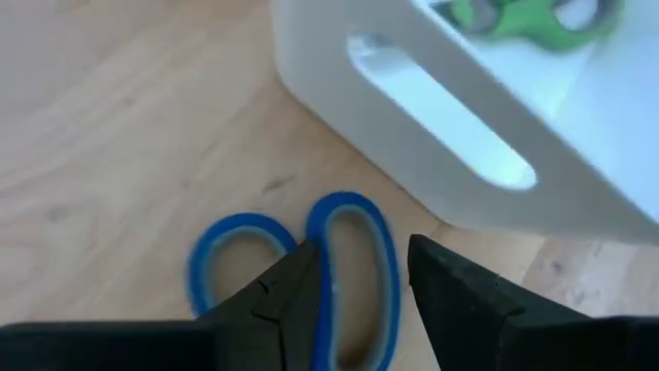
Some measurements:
What forward advance puts the fingertips level with the blue scissors seen at (241, 225)? Use meters. Tell me briefly. Answer: Roughly 0.013m ahead of the tips.
How far should the end effector advance along its axis to be level with the green-handled scissors seen at (495, 19)? Use meters. Tell me briefly. Answer: 0.075m more.
Where do I need to move, side to side and up and down, to be pointing at the blue scissors seen at (241, 225)? Use meters. Tell me briefly. Answer: 0.043m left and 0.001m up.
quick check: the green-handled scissors seen at (495, 19) left or right of the tool tip
Tell me briefly. Answer: Right, I think.
How much up-down offset separates the green-handled scissors seen at (495, 19) from the TCP's approach line in the tool frame? Use meters. Tell me briefly. Answer: 0.077m up.
